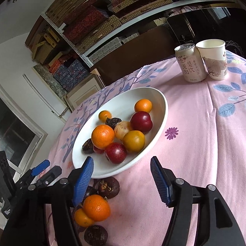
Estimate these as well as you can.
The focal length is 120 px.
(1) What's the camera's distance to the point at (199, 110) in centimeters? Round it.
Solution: ~18 cm
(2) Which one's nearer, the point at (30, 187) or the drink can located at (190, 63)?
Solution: the point at (30, 187)
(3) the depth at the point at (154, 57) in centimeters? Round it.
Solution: ~92 cm
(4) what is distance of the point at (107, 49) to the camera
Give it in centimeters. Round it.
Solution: ~102 cm
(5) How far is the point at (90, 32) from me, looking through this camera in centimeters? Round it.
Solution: ~84 cm
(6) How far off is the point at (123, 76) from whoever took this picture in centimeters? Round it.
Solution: ~113 cm
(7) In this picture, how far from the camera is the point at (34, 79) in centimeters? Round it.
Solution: ~114 cm
